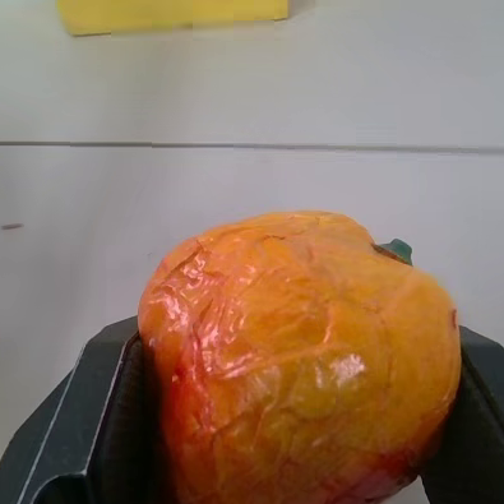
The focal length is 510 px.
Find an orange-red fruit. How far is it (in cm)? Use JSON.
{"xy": [303, 351], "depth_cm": 6.3}
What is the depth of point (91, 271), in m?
0.144
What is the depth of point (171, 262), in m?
0.084
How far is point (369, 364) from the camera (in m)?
0.064
